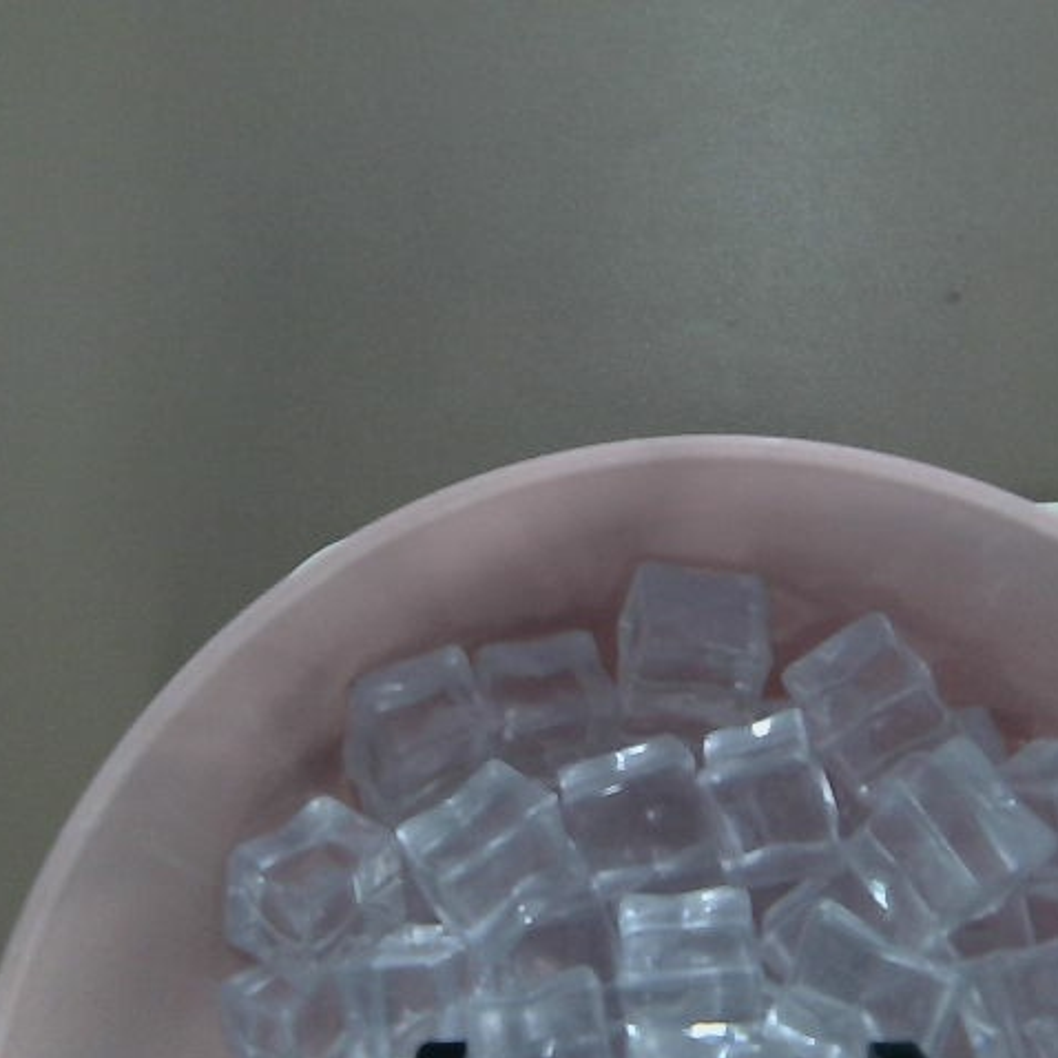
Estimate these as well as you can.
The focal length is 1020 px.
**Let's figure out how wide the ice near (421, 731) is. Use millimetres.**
28 millimetres

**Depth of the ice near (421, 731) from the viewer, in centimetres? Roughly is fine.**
19 centimetres

